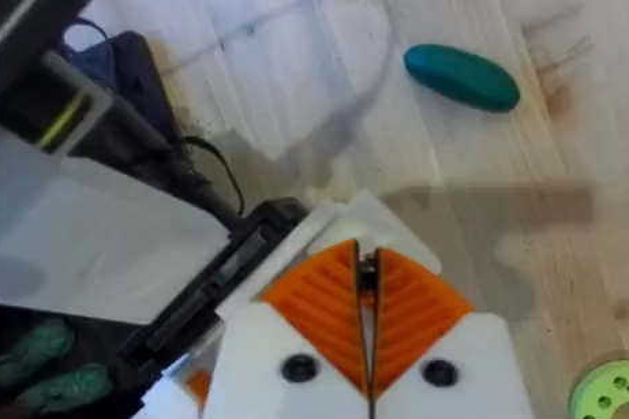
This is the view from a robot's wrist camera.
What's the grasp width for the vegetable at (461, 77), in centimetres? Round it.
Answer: About 4 centimetres
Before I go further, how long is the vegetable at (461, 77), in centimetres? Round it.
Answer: About 9 centimetres
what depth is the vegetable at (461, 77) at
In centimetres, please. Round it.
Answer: About 36 centimetres
